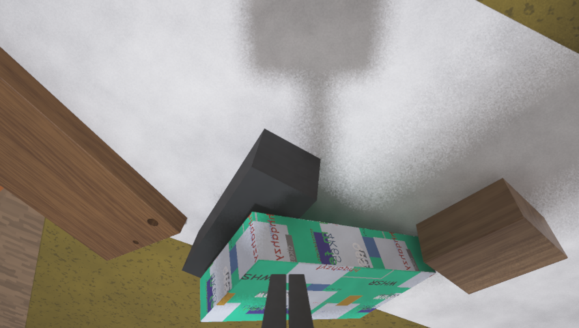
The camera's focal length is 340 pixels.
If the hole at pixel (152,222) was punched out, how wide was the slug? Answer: 0.8 cm
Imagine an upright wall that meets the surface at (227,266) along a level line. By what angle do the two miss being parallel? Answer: 21 deg
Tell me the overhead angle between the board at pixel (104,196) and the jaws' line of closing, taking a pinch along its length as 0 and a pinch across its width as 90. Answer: 57 deg
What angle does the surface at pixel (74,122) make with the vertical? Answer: 0 deg
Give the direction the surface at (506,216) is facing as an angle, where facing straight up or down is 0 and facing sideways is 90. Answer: 90 deg
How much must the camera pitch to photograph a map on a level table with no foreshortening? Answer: 40 deg
